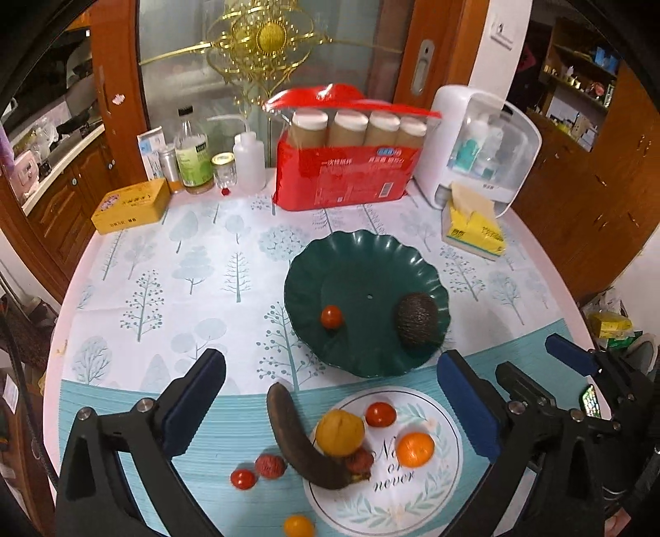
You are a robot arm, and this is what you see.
1. what's the real distance the spot at (182, 313) to the spot at (258, 254)
Give it in centimetres. Roughly is fine.
15 cm.
2. Need depth of the spot at (182, 313) from the camera. Give it in centimetres. Roughly is fine.
32 cm.
3. How far into the scene is the spot at (314, 328), counting from the camera (centimetres)? Roughly is fine.
32 cm.
4. Estimate the camera's range to the spot at (308, 220). Give it in centimetres. Roughly is fine.
46 cm.
5. Work out which of the spot at (218, 234) and the spot at (386, 98) is closer to the camera.
The spot at (218, 234).
6. What's farther from the viewpoint: the spot at (416, 418) or the spot at (258, 254)?
The spot at (258, 254).
7. how far is the spot at (386, 98) from the spot at (308, 220) in real life
Give it in centimetres. Roughly is fine.
38 cm.
